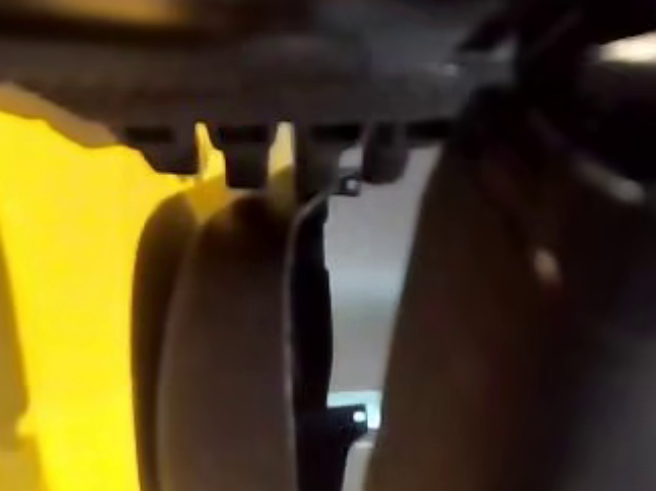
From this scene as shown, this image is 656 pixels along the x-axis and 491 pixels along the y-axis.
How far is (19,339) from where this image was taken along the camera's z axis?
10.4cm

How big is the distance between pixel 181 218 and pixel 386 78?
5.29 inches

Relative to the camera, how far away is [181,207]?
0.19 metres

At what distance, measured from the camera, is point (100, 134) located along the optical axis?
13.7 cm

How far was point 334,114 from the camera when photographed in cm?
7.5

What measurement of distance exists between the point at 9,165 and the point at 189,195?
0.09m

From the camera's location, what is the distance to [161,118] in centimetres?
7.9

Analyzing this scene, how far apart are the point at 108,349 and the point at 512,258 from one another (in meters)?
0.11

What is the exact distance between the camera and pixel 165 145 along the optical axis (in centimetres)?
10.4

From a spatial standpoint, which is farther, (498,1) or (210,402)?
(210,402)

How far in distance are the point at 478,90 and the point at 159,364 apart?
13.1 centimetres

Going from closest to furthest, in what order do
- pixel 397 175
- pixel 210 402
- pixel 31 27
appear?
pixel 31 27, pixel 397 175, pixel 210 402

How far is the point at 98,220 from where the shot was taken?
135 mm

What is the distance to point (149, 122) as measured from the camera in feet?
0.27

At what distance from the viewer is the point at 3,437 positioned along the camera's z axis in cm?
9.8

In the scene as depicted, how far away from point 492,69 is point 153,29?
0.104 ft

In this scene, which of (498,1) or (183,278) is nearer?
(498,1)

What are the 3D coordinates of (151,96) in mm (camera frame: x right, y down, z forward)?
(-20, -17, 68)

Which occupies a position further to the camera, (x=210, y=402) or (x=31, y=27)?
(x=210, y=402)

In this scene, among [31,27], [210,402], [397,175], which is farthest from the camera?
[210,402]

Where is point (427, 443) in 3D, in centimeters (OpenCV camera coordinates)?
(1.0, 2.0, 6.3)

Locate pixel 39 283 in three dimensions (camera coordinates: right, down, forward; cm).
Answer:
(-5.5, 0.7, 11.1)

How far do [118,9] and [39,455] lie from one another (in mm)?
93
